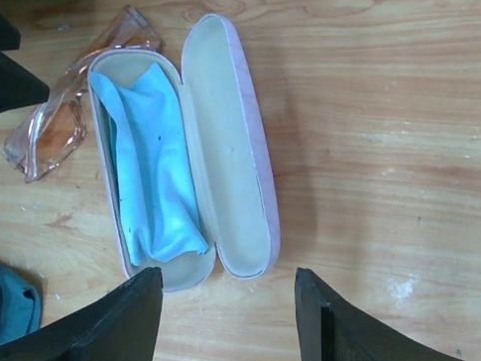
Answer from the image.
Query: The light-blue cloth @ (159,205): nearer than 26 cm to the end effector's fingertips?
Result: yep
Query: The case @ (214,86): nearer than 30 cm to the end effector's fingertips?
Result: yep
